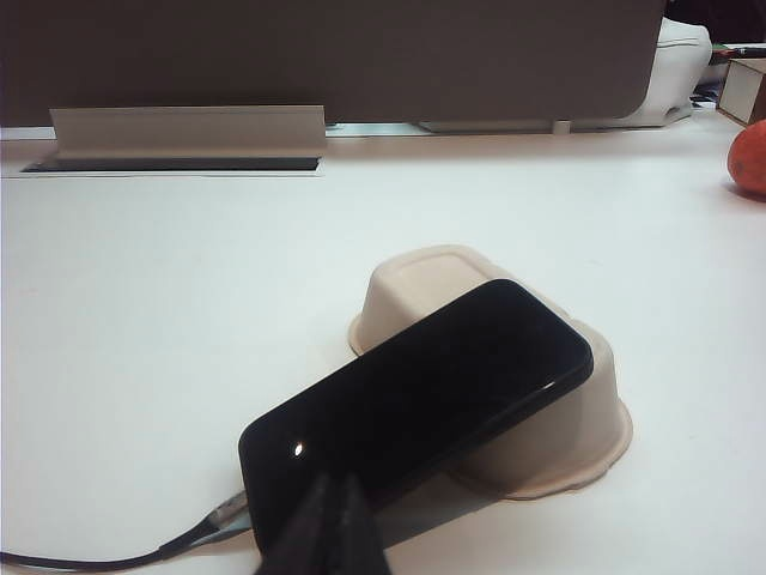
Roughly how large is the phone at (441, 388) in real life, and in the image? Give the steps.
Actual size: about 16.2 cm
Edges: (249, 505), (558, 318)
Apparent size = sqrt((558 - 249)^2 + (505 - 318)^2) = 361 px
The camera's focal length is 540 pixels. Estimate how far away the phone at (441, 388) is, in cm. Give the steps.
Distance = focal length * actual size / apparent size = 540 * 16.2 / 361 = 24.2 cm
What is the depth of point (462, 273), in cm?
34.3
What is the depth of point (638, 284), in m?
0.425
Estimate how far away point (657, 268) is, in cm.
44.6
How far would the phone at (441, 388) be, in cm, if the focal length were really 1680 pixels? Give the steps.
Distance = focal length * actual size / apparent size = 1680 * 16.2 / 361 = 75.4 cm
